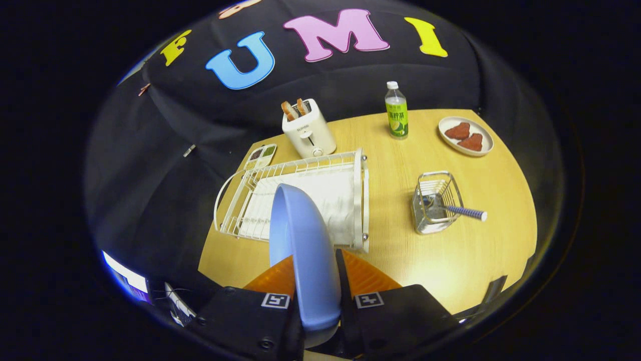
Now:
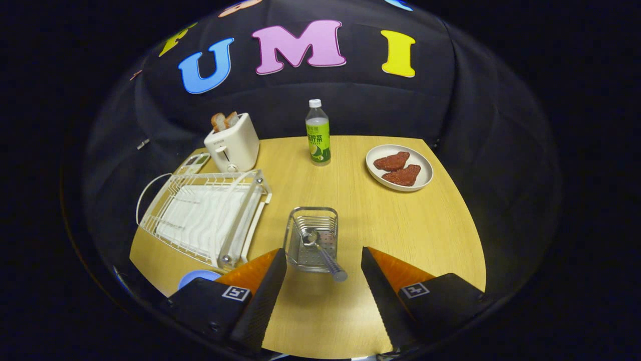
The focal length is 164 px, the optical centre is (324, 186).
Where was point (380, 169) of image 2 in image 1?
[452, 139]
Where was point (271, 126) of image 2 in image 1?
[331, 110]
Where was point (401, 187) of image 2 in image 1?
[475, 152]
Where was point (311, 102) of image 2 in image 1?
[389, 84]
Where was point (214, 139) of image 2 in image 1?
[296, 126]
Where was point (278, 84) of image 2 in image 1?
[331, 69]
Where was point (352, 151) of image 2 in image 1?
[422, 125]
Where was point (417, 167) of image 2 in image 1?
[479, 135]
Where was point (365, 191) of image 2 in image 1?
[448, 159]
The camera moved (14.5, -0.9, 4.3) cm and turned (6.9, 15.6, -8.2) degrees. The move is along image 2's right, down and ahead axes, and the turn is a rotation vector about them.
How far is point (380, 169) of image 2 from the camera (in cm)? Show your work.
Same point in image 1: (452, 139)
Lens distortion: too large to triangulate
Depth by eye ~ 46.7 cm
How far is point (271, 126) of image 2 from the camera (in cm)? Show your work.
Same point in image 1: (331, 110)
Lens distortion: too large to triangulate
Depth by eye ~ 69.0 cm
